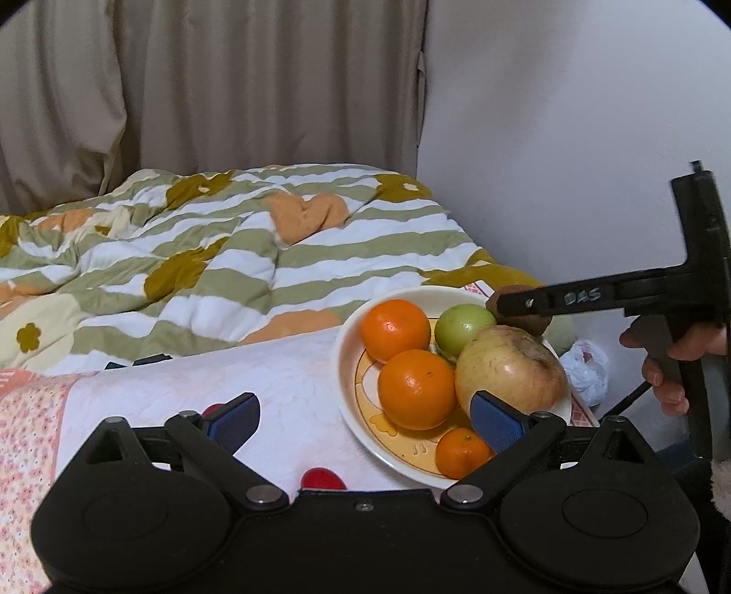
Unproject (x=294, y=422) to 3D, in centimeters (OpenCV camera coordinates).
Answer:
(-5.4, 7.9, 24.8)

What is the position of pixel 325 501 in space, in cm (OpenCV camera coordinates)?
(-0.8, 3.6, 6.0)

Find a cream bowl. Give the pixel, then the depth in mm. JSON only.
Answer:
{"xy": [350, 361], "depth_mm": 272}

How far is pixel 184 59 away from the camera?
805 mm

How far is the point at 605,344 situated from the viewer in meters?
0.646

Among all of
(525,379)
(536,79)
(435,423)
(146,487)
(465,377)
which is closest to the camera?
(146,487)

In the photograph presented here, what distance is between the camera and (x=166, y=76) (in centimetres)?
79.8

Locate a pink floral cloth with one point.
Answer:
(27, 472)

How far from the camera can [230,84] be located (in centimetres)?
94.1

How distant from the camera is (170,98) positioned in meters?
0.870

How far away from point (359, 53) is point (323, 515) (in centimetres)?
140.3

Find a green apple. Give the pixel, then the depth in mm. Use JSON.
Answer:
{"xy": [459, 329], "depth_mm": 271}

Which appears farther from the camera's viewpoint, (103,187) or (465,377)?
(103,187)

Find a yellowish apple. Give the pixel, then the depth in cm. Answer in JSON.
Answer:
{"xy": [510, 370], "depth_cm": 18.3}

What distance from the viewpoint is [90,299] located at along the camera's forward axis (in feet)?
1.743

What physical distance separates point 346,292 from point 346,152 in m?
0.968

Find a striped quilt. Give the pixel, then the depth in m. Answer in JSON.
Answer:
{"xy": [219, 256], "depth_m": 0.625}

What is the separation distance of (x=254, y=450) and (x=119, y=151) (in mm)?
1231

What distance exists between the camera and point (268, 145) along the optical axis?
1160mm

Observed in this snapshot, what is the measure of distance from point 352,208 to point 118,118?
2.843 feet

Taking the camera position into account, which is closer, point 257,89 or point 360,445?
point 360,445

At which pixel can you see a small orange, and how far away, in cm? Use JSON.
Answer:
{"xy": [462, 453], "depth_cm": 20.4}

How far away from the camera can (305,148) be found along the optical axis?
4.048 feet
